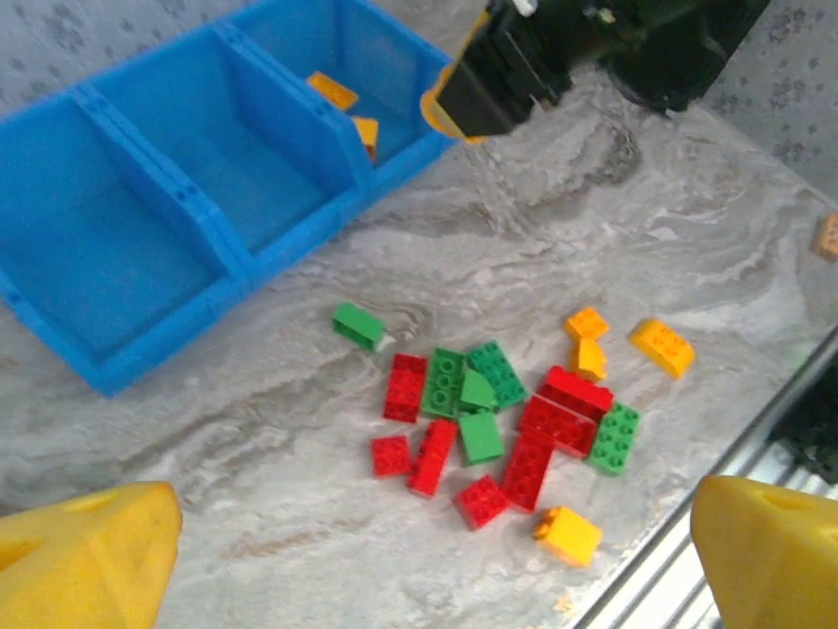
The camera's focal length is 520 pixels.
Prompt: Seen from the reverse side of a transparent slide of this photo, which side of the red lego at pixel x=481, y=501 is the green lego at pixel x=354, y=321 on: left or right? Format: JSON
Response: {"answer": "right"}

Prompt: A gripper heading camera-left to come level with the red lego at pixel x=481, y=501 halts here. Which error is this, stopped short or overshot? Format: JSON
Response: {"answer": "overshot"}

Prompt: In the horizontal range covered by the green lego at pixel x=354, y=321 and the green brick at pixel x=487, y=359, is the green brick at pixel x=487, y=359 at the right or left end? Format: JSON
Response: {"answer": "right"}

